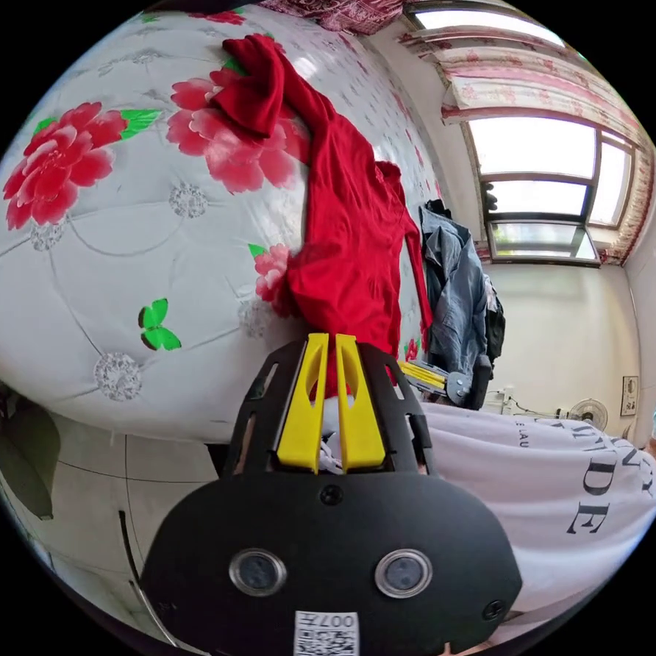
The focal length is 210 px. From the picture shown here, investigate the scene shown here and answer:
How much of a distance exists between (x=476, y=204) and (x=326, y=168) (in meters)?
2.39

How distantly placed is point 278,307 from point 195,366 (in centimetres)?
10.0

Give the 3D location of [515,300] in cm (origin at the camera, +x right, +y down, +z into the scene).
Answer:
(230.2, -36.2, 189.2)

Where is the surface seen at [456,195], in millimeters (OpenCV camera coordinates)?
(1318, -1400, 1641)

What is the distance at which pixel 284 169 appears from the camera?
20.9 centimetres

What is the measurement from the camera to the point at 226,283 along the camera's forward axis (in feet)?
0.55

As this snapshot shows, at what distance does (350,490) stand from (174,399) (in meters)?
0.15

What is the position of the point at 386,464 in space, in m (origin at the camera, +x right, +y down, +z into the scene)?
(0.019, 0.046, 0.059)

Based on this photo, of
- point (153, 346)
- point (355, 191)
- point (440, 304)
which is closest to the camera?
point (153, 346)

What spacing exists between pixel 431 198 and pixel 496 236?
6.012 feet

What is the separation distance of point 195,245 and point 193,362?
95 millimetres

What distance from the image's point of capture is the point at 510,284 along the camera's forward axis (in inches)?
78.93

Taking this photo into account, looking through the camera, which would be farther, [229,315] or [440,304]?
[440,304]

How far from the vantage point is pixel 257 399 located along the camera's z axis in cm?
7.9

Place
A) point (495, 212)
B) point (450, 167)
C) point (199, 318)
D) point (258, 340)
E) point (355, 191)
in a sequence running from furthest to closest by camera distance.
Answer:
point (495, 212), point (450, 167), point (355, 191), point (258, 340), point (199, 318)

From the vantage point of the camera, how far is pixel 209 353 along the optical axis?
151mm

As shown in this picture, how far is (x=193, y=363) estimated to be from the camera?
14.0cm

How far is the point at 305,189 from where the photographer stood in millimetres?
239

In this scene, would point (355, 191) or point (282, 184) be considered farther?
point (355, 191)

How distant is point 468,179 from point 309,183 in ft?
7.21

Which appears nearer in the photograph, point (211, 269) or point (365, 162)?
point (211, 269)

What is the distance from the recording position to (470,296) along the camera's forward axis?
740mm

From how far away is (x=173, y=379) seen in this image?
0.418ft
